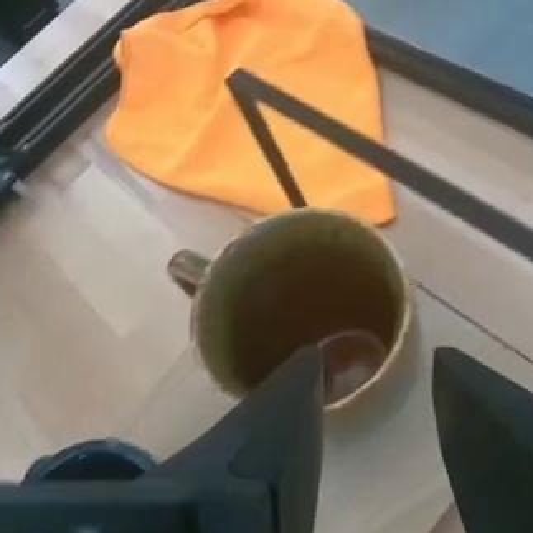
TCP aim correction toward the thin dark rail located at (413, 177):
right 23 mm, up 23 mm
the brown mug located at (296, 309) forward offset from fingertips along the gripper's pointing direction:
185 mm
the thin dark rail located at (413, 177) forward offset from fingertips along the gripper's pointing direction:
126 mm
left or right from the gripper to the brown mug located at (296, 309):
left
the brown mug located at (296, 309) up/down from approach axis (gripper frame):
down 60 mm
